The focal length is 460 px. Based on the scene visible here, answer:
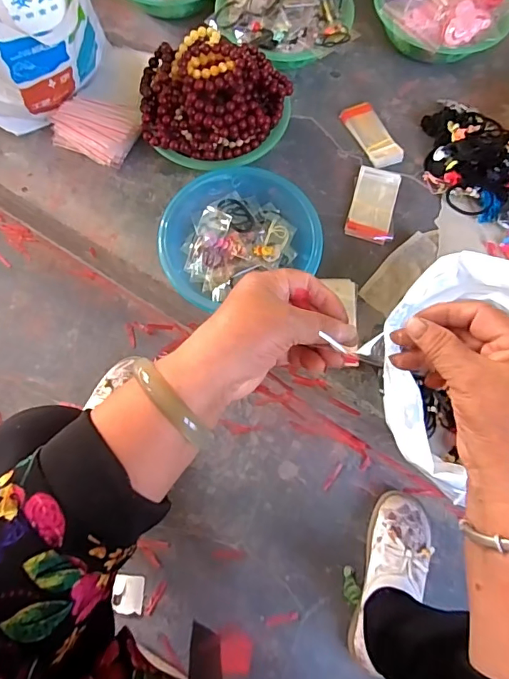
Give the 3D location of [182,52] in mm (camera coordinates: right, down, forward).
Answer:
(-108, -428, 627)

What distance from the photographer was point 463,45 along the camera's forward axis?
0.736 meters

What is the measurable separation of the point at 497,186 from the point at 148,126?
550 mm

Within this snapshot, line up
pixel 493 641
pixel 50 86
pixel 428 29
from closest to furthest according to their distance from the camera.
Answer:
pixel 493 641, pixel 50 86, pixel 428 29

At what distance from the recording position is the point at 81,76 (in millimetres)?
703

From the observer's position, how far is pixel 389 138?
2.448ft

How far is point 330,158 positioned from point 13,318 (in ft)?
2.167

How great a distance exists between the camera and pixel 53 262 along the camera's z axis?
0.895 metres

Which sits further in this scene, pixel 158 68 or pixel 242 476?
pixel 242 476

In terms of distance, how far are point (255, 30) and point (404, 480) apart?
791 millimetres

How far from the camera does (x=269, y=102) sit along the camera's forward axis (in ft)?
2.234

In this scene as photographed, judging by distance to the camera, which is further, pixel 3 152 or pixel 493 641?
pixel 3 152

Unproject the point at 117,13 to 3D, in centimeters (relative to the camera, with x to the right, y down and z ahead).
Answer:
(-27.0, -64.4, 81.6)

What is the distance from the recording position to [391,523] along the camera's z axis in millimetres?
749

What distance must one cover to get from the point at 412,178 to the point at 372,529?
57.2 centimetres

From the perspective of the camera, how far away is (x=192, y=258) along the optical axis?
2.191 ft

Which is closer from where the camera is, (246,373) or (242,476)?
(246,373)

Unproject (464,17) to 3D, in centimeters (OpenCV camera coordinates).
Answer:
(34.9, -53.5, 71.4)

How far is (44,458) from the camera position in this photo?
0.288 metres

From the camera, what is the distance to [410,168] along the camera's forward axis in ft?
2.455

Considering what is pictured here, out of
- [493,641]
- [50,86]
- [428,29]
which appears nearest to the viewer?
[493,641]

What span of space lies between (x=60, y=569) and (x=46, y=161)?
682 millimetres

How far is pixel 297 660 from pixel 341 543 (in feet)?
0.559
